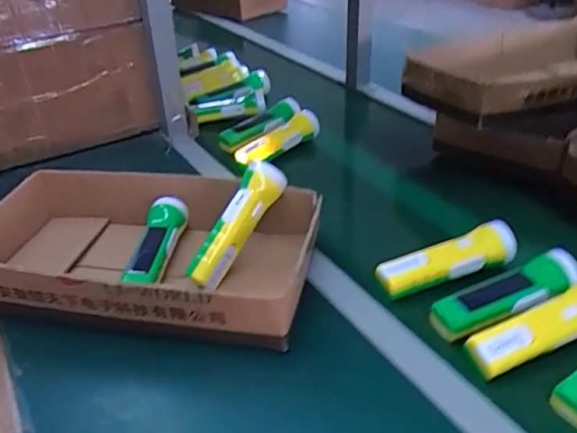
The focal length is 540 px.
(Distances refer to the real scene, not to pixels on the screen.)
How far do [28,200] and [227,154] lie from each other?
34.7 cm

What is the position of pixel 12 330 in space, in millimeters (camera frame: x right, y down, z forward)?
(-329, 136, 636)

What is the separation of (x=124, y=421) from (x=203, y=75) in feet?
3.06

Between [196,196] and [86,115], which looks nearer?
[196,196]

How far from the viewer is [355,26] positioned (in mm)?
1227

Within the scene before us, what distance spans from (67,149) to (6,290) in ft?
1.48

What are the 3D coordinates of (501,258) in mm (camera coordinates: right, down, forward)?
(257, 50, 662)

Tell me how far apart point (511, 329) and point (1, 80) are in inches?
33.77

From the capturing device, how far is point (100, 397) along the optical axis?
544 millimetres

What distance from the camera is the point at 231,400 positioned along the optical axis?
20.96 inches

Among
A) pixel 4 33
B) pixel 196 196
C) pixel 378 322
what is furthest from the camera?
pixel 4 33

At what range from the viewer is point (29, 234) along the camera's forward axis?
78.3 cm

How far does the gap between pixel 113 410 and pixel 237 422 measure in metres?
0.13

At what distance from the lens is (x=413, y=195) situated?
1055 mm

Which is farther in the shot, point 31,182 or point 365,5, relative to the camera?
point 365,5

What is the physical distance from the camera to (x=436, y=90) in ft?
3.02

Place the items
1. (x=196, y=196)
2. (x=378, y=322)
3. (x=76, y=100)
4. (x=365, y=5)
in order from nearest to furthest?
(x=378, y=322), (x=196, y=196), (x=76, y=100), (x=365, y=5)

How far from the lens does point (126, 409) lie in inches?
20.88

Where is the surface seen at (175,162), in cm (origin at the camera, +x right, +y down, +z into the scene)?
(-20.8, -10.0, 99.0)

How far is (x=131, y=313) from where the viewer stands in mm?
574

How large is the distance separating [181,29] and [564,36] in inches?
57.16

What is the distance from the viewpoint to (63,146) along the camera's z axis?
987 mm

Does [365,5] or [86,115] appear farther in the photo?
[365,5]
